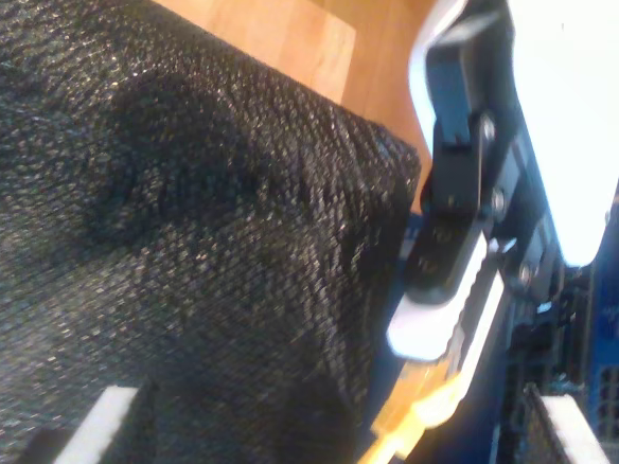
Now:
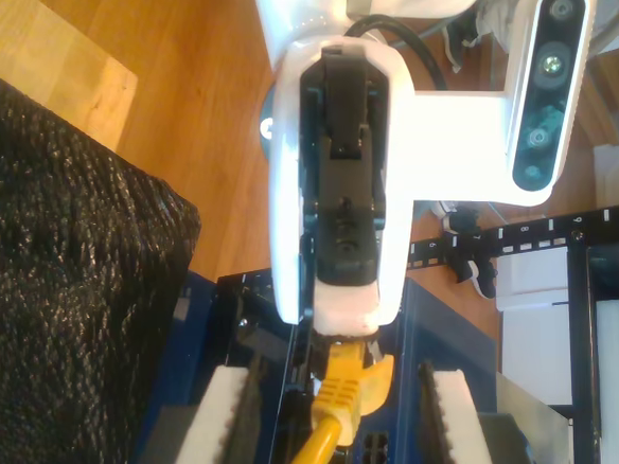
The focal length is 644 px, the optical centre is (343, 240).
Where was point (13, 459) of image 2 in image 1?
[266, 379]
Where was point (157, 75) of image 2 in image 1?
[387, 36]
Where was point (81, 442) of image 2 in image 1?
[323, 368]
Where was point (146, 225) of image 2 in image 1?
[368, 167]
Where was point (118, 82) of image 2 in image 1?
[337, 37]
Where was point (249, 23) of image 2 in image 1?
out of view
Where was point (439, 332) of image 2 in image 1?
out of view
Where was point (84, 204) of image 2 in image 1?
[310, 151]
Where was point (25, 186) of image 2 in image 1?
[258, 139]
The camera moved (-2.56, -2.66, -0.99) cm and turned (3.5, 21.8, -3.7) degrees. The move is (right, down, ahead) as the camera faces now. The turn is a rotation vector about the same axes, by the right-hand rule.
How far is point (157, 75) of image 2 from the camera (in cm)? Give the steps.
In image 1: (387, 36)
Lens distortion: small
Without the rotation = (387, 36) rotated by (-3.5, -21.8, 3.7) degrees = (149, 66)
Disparity in y = 66 - 75 = -9 px, too small to triangulate
Depth ≈ 202.0 cm
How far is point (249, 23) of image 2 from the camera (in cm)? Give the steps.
In image 1: out of view, so can't triangulate
Depth ≈ 244.9 cm
